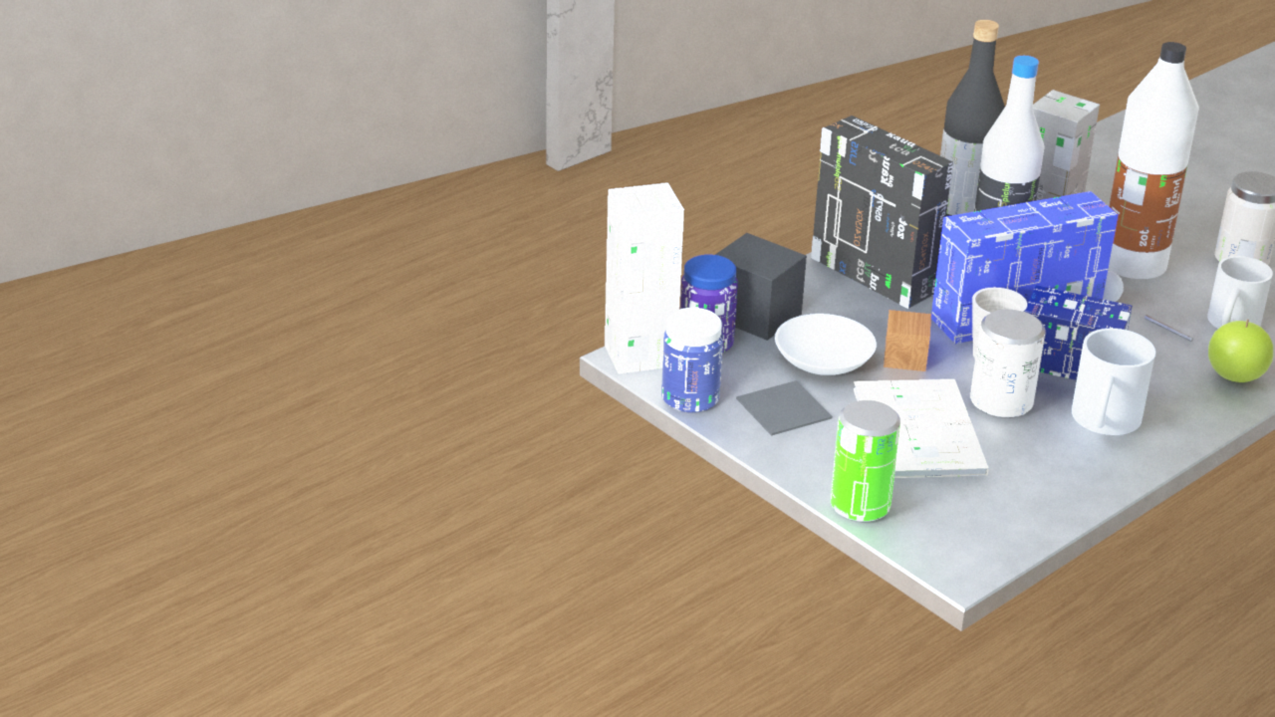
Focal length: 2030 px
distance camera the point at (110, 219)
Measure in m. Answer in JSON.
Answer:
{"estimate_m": 4.33}
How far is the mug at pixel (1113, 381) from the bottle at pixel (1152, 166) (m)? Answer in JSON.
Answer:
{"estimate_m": 0.39}
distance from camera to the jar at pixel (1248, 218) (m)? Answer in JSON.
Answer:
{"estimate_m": 2.63}
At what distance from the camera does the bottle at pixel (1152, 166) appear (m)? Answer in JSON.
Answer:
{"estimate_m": 2.57}
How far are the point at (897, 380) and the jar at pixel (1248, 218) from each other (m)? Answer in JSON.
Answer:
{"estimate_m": 0.57}
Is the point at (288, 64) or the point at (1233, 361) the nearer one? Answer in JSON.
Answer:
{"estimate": "point at (1233, 361)"}
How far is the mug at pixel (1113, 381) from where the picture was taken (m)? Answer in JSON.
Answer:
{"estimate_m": 2.31}
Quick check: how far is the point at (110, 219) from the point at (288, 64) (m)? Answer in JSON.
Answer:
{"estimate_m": 0.51}
